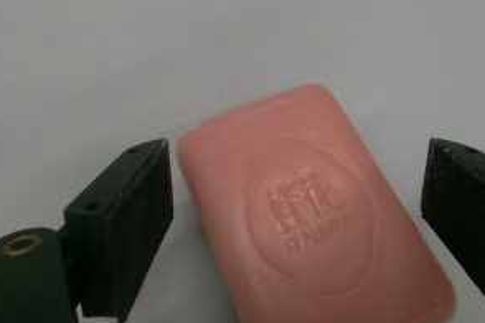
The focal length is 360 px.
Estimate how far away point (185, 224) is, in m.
0.120
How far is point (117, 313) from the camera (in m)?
0.067
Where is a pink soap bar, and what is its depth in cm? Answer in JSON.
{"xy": [332, 271], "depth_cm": 8.7}
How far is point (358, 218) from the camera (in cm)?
9.3
